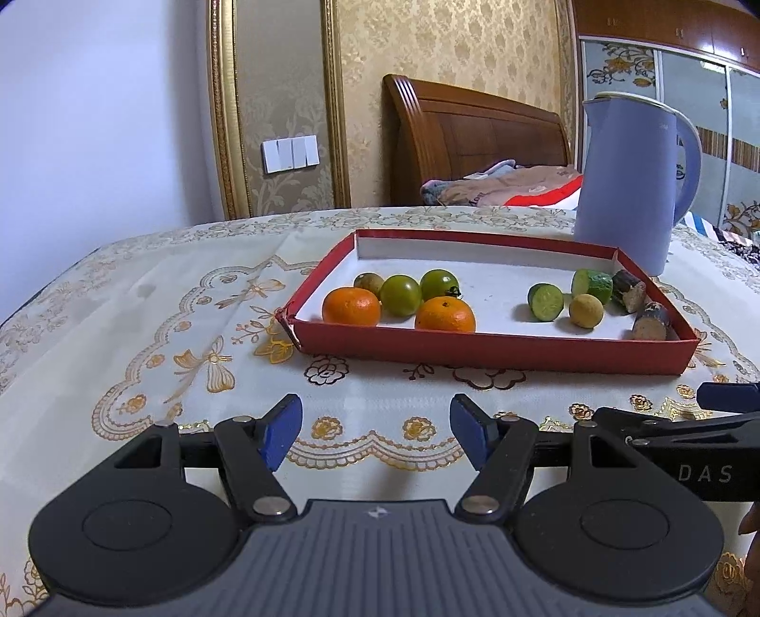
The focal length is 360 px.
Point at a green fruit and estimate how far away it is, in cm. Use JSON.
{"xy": [399, 292], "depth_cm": 28.4}
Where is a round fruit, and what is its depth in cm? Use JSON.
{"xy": [346, 305], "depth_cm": 26.1}
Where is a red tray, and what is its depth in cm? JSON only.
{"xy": [497, 268], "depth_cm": 37.3}
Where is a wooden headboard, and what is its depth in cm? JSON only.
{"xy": [455, 131], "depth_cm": 126.8}
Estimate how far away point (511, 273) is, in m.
0.362
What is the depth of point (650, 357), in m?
0.203
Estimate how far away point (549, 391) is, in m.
0.214
